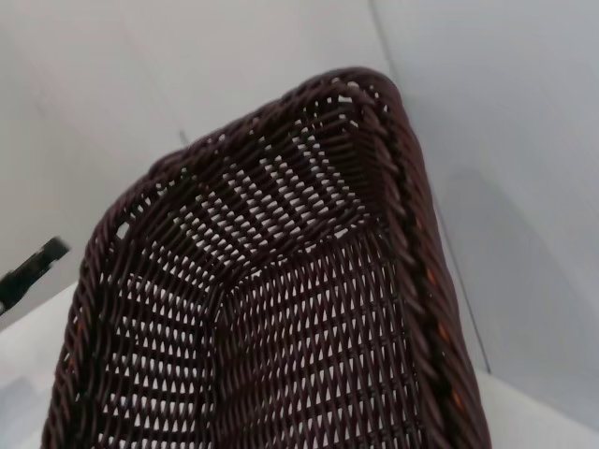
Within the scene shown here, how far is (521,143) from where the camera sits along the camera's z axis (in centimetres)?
28.6

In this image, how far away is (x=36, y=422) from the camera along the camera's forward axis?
0.58 m

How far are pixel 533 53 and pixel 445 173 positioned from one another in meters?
0.10

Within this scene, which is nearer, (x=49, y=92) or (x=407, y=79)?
(x=407, y=79)

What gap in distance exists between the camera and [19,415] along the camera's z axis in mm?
604

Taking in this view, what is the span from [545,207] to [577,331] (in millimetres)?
85

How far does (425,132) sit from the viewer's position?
33.9 centimetres

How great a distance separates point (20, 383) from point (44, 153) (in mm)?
322

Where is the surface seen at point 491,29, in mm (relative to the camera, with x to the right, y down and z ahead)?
(85, -90, 262)

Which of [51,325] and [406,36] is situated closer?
[406,36]

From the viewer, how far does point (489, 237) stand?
342 millimetres

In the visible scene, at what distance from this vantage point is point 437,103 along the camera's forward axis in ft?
1.04

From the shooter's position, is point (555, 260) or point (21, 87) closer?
point (555, 260)

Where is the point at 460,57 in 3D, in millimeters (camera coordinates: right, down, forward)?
(78, -84, 286)

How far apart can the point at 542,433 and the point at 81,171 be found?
2.300ft

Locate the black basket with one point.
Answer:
[282,309]

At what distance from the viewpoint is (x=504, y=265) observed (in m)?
0.34

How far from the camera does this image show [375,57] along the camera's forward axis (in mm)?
335
